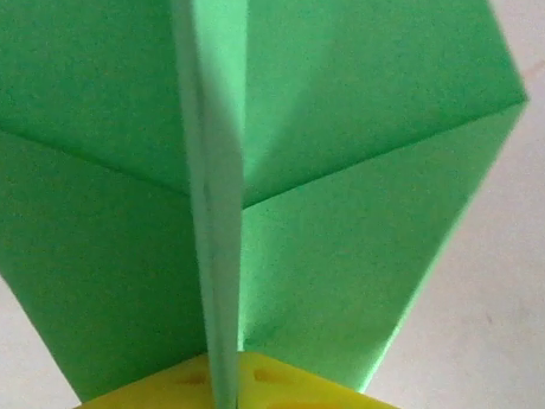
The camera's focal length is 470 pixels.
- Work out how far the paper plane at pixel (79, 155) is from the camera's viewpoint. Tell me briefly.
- The paper plane at pixel (79, 155) sits about 94 mm away.
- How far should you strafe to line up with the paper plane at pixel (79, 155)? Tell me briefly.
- About 30 mm left.
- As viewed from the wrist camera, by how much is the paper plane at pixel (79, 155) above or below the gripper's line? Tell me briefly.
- Jog 40 mm up.
